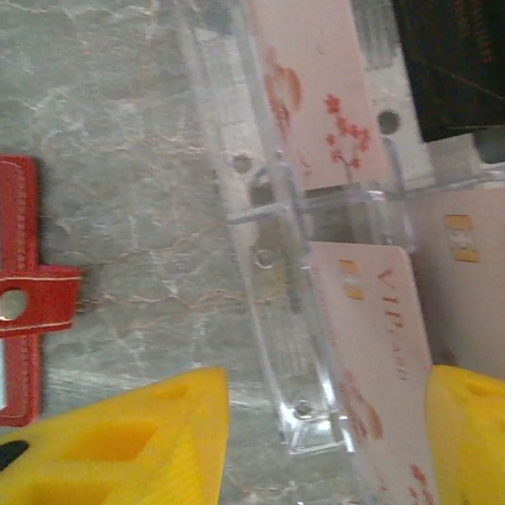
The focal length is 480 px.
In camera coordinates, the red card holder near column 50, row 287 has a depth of 0.161 meters.
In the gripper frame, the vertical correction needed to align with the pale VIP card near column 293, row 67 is 0.051 meters up.
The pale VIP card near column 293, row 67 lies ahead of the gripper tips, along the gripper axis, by 0.066 meters.
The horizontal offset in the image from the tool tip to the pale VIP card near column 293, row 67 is 0.009 meters left.
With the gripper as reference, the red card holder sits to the left.
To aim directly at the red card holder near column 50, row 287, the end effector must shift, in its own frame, down.
